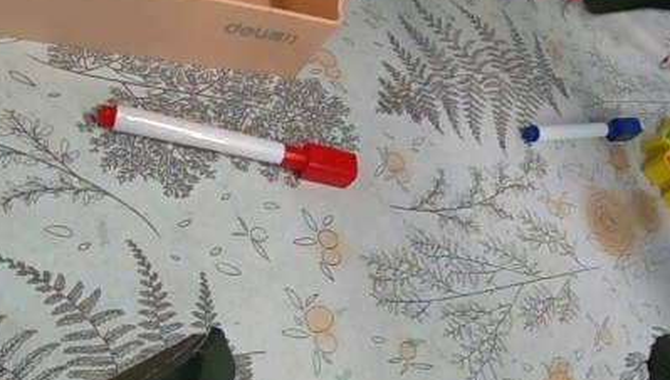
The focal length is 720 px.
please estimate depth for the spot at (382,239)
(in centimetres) Maybe 32.7 centimetres.
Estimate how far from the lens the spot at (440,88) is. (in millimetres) Somewhere near 392 millimetres.
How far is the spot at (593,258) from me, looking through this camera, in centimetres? Maybe 39.4 centimetres.
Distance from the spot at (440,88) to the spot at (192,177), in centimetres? Roughly 15.6 centimetres in a straight line.
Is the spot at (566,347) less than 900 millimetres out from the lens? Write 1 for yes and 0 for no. 1
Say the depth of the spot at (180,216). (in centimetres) Approximately 28.5 centimetres.
